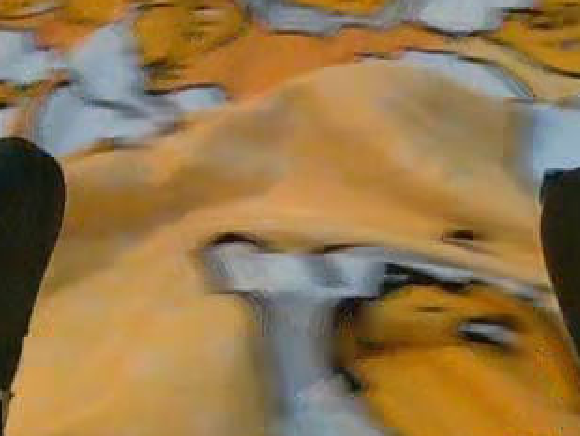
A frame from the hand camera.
- distance camera to the spot at pixel (341, 139) (centimetres): 38
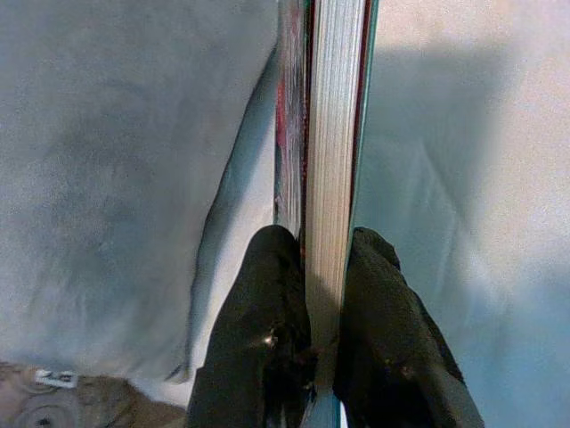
- distance camera to the spot at pixel (83, 16) (centimetres): 18
